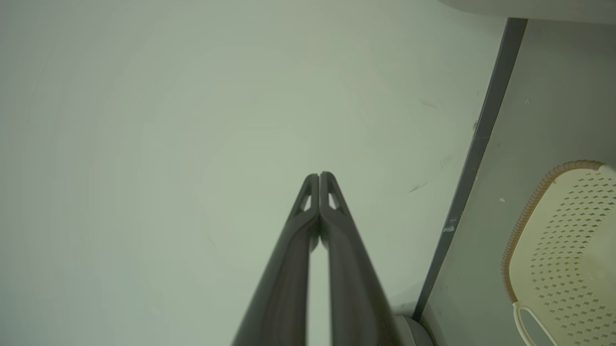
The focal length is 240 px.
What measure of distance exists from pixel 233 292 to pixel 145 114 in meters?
0.576

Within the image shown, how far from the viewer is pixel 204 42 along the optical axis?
1.387 feet

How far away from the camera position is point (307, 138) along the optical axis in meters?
0.568

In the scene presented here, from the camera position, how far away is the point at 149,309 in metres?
0.703

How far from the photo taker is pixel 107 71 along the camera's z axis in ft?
1.374

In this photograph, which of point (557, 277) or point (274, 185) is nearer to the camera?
point (557, 277)

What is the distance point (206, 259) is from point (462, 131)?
78.9 centimetres

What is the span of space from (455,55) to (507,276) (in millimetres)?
437

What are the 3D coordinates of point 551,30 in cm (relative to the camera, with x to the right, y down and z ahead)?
(40.6, -23.4, 37.7)

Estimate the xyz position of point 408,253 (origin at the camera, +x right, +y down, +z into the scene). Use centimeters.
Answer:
(37.0, 30.1, 87.7)

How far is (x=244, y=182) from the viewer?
619mm

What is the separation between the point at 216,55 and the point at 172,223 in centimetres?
45.0

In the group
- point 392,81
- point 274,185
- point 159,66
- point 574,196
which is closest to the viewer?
point 574,196

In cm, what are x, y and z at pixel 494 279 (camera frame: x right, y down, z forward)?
(46.5, 27.1, 58.4)

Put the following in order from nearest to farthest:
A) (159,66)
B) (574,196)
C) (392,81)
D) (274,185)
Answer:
1. (574,196)
2. (159,66)
3. (392,81)
4. (274,185)

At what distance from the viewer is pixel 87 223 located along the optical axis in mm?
574

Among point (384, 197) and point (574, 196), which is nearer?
point (574, 196)

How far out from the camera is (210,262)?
70.9cm

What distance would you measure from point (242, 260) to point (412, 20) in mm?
725

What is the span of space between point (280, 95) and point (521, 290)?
1.839 ft

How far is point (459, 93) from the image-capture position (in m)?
0.548

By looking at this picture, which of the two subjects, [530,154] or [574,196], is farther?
[530,154]

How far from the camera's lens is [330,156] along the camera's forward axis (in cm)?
60.8
